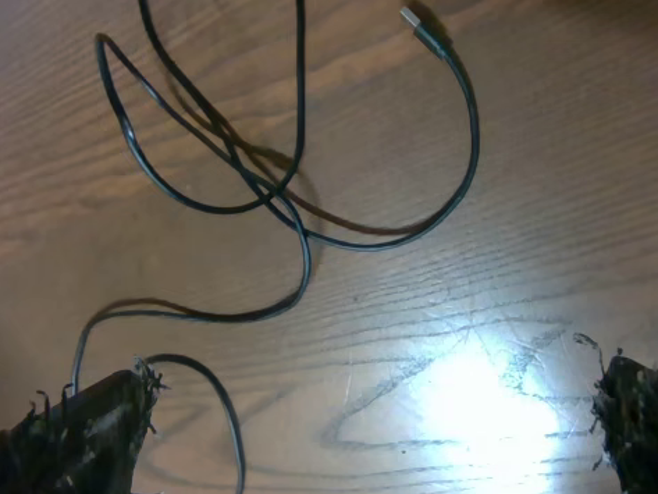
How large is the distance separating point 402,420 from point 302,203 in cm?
16.4

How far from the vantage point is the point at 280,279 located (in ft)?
1.060

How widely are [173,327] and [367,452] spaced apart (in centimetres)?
17.9

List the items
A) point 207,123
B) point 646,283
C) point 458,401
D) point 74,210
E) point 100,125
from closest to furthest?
1. point 646,283
2. point 458,401
3. point 207,123
4. point 100,125
5. point 74,210

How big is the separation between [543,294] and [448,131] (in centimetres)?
11.2

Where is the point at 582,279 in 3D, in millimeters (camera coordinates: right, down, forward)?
(146, 19, 249)

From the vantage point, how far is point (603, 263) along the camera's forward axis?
243 mm

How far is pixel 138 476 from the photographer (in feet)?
1.371

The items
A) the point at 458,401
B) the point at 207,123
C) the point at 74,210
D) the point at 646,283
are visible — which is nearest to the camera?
the point at 646,283

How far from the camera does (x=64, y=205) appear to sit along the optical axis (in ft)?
1.262

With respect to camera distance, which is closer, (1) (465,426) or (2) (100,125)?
(1) (465,426)

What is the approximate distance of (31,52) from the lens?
365mm

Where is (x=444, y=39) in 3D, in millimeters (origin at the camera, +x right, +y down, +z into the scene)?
(66, -118, 252)

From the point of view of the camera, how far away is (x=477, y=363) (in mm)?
282

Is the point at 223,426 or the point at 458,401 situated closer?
the point at 458,401

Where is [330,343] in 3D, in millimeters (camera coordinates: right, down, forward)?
(2, 68, 318)

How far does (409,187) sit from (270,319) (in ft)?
0.460

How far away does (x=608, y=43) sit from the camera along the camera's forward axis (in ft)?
0.731

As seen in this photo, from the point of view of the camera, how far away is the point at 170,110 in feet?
1.047

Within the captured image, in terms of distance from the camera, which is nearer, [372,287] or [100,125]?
[372,287]

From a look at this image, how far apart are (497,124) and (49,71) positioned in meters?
0.339

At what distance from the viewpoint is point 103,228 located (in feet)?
1.227

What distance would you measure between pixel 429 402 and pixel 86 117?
330 mm
